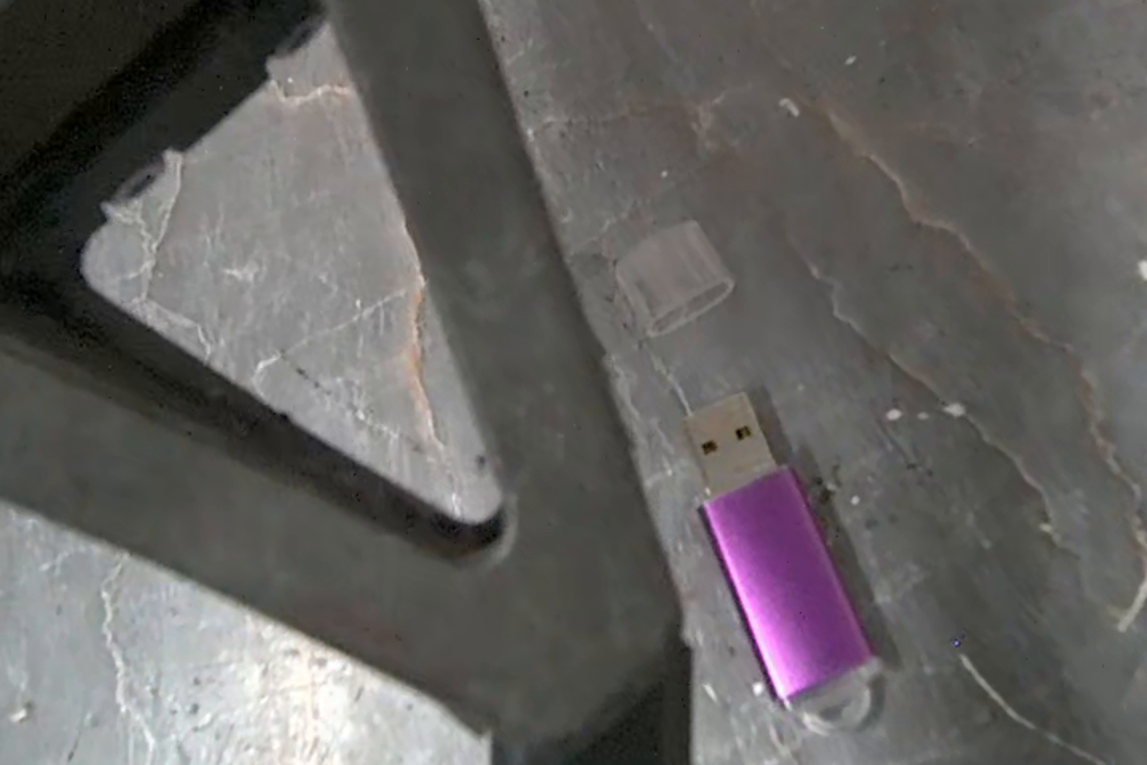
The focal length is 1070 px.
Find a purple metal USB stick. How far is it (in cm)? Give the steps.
Location: (757, 510)
Edge pixels: (711, 406), (828, 686)
Apparent span = √((828 - 711)² + (686 - 406)²) = 303 px
Actual span ≈ 4.6 cm
Distance from the camera = focal length · actual span / apparent span = 1070 · 4.6 / 303 = 16.2 cm
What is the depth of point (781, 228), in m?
0.196
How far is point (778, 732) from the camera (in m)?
0.167
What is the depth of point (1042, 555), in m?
0.168
